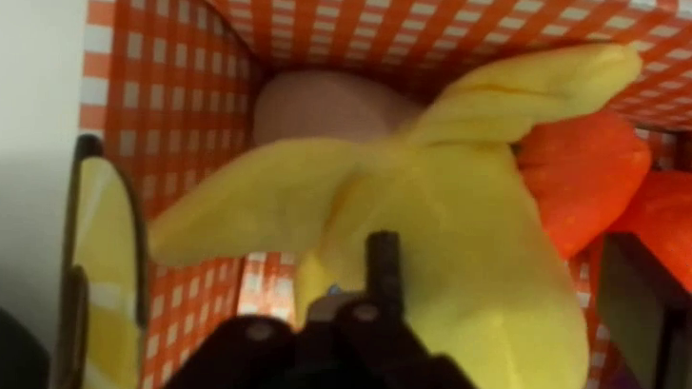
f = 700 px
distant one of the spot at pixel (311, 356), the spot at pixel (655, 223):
The spot at pixel (655, 223)
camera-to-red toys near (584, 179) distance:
18 centimeters
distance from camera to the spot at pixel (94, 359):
13 centimeters
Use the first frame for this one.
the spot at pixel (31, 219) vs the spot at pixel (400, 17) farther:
The spot at pixel (31, 219)
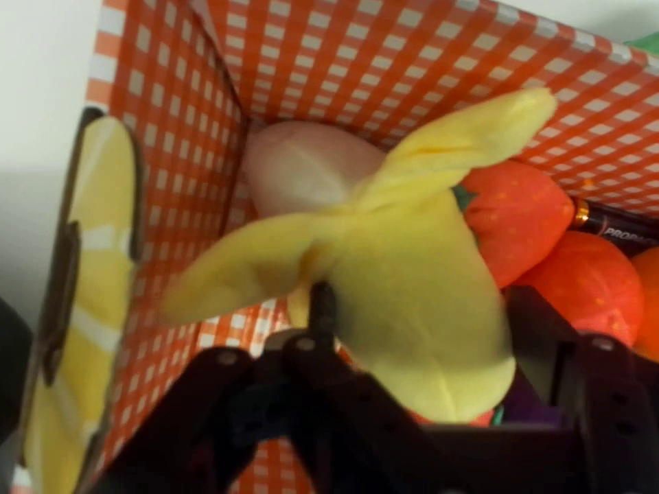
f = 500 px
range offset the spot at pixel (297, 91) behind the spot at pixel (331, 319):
3 centimeters
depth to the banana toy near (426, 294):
15 centimeters
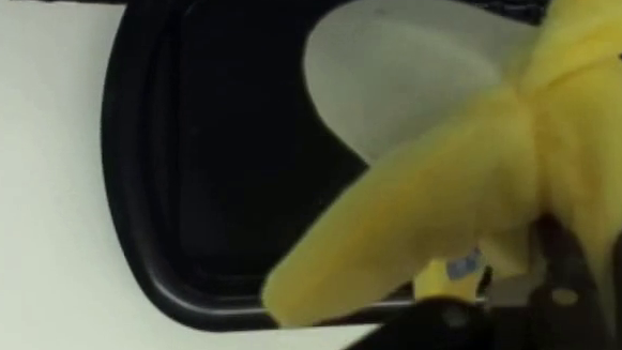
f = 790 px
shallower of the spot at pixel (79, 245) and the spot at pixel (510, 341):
The spot at pixel (510, 341)
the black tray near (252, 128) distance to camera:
34 centimeters
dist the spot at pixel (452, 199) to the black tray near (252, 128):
19 centimeters
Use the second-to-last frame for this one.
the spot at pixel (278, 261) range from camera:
15 centimeters
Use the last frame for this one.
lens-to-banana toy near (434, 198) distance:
16 centimeters
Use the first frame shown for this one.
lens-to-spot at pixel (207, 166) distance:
19 centimeters
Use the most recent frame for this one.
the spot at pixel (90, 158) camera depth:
34 centimeters
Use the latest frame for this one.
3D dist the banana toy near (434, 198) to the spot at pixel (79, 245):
22 centimeters
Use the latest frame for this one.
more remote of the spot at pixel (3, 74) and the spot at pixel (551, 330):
The spot at pixel (3, 74)
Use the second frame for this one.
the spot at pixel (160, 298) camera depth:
16 centimeters
